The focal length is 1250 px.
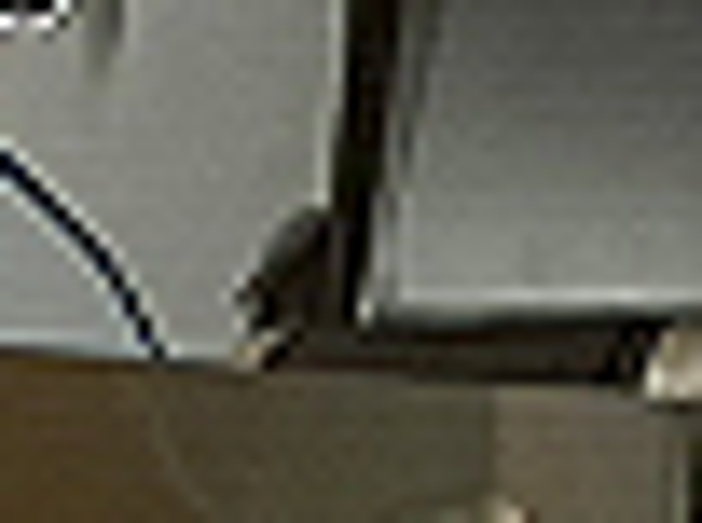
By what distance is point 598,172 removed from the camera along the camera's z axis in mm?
480

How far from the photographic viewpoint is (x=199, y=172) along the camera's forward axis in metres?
0.548

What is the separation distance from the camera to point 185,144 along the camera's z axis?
1.822ft

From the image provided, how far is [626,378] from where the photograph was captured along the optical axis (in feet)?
1.093

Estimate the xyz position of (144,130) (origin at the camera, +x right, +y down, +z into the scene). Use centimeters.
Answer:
(-8.9, -5.7, 57.0)

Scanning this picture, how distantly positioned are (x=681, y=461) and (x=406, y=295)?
8.11 inches

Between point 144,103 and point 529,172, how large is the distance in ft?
0.598

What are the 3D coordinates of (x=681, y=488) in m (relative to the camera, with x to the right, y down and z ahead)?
(0.086, 0.059, 0.313)

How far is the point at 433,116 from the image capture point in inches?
20.89

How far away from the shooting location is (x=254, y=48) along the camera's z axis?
1.796ft

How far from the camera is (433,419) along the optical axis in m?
0.236

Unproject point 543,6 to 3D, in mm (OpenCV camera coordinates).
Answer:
(81, -105, 520)

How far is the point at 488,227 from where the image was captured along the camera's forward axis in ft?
1.636

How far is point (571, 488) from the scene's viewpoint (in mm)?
276

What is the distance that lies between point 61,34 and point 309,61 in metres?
0.141
